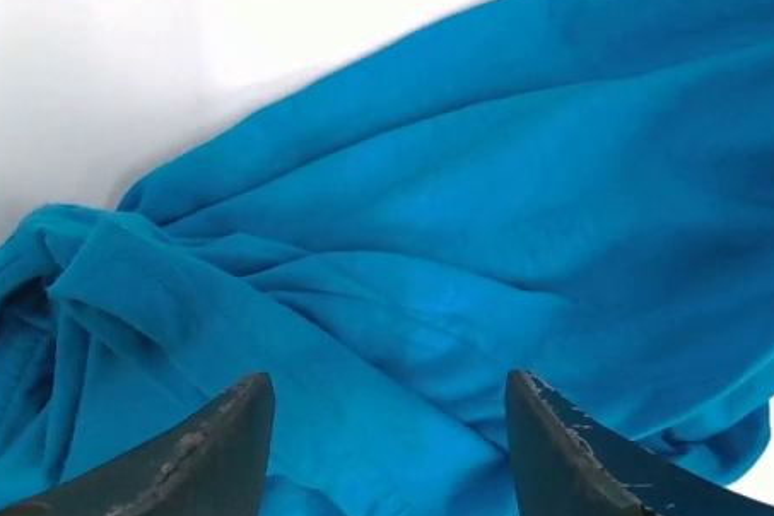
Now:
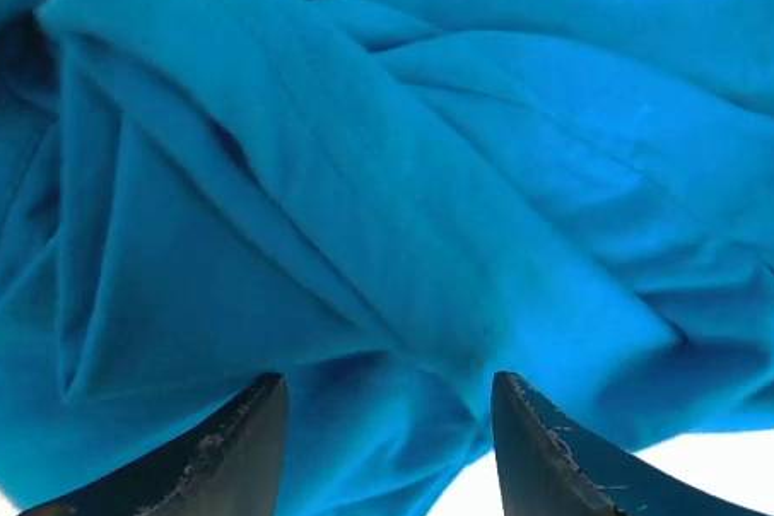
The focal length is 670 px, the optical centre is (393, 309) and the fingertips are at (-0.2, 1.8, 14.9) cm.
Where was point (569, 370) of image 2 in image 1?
[420, 482]
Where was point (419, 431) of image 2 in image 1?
out of view
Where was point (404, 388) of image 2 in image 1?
[299, 505]
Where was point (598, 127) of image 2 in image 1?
[419, 308]
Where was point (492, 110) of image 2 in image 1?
[339, 303]
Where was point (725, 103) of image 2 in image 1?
[508, 286]
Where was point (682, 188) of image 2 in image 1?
[488, 345]
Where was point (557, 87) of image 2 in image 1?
[393, 284]
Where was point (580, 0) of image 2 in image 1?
[405, 226]
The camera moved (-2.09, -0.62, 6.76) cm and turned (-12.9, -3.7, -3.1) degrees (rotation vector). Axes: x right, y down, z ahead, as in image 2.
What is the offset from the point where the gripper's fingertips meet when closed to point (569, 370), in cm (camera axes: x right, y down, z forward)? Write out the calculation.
Same point in image 1: (420, 482)
Lens distortion: small
With the camera's turn undone = (420, 482) rotated by (12.9, 3.7, 3.1) degrees = (457, 330)
Disparity in x = 457 − 569 = -112 px
Pixels from centre = 457 − 393 = 64 px
Depth = (focal length × move right − pixels from centre × move ahead) ÷ disparity = (670 × (-2.09) − 64 × 6.76) ÷ (-112) = (-1400.3 − 432.64) ÷ (-112) = -1832.94 ÷ (-112) = 16.4 cm
Right of the camera = (x − centre x) × depth ÷ focal length = (569 − 393) × 16.4 ÷ 670 = 4.3 cm
Down from the camera = (y − centre y) × depth ÷ focal length = (370 − 309) × 16.4 ÷ 670 = 1.5 cm
From the fingertips = (right, down, depth) − fingertips = (4.3, 1.5, 16.4) − (-0.2, 1.8, 14.9) = (4.5, -0.3, 1.5) cm
Is that point where the fingertips would close? maybe
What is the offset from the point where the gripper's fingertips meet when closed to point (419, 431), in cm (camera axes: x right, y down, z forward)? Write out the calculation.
Same point in image 1: out of view, so can't triangulate
Depth by eye ≈ 18.2 cm
Right of the camera = (x − centre x) × depth ÷ focal length = (419 − 393) × 18.2 ÷ 670 = 0.7 cm
Down from the camera = (y − centre y) × depth ÷ focal length = (431 − 309) × 18.2 ÷ 670 = 3.3 cm
From the fingertips = (right, down, depth) − fingertips = (0.7, 3.3, 18.2) − (-0.2, 1.8, 14.9) = (0.9, 1.5, 3.3) cm
Is that point where the fingertips would close? no
